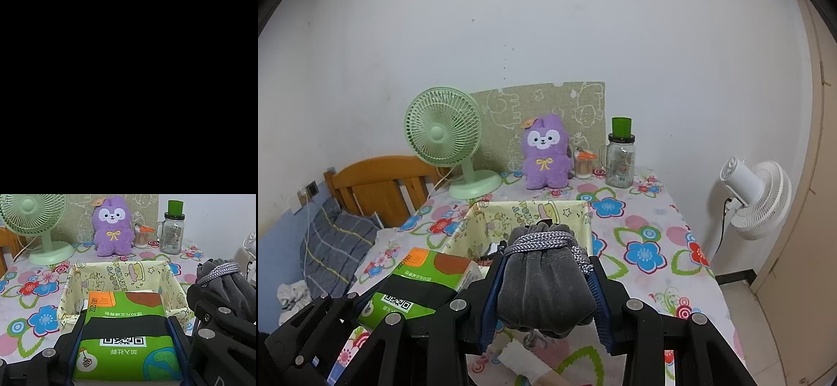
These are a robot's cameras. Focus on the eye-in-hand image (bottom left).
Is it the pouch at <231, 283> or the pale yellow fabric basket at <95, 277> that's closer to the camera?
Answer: the pouch
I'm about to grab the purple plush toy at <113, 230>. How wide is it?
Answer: 12.8 centimetres
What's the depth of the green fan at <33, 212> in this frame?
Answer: 42.7 centimetres
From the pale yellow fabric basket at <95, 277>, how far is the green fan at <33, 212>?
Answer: 26.1 centimetres
